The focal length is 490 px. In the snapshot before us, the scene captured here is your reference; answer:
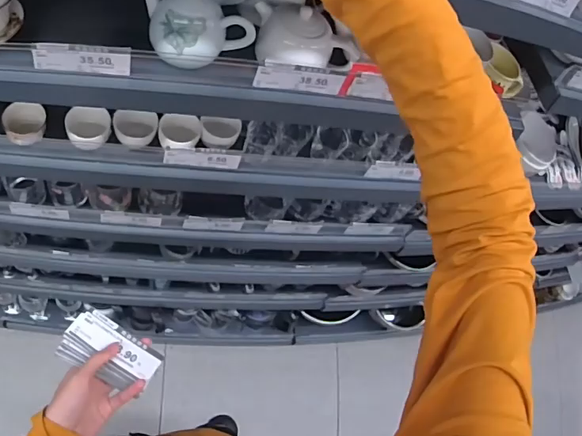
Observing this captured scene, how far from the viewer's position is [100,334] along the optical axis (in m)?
0.48

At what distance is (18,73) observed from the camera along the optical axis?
429mm

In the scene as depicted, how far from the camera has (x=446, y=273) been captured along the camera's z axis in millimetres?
367

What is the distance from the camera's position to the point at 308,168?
0.70 m

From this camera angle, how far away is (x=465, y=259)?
1.159ft

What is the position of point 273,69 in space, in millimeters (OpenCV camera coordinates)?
(-14, -152, 489)

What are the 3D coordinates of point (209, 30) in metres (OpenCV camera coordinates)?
(-0.075, -0.186, 0.456)

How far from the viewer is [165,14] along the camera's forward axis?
43.8 cm

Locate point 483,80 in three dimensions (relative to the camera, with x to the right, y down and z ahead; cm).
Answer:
(14.2, -8.5, 31.6)

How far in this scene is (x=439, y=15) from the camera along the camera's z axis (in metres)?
0.29

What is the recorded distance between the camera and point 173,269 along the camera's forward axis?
990 millimetres

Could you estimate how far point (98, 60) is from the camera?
435mm
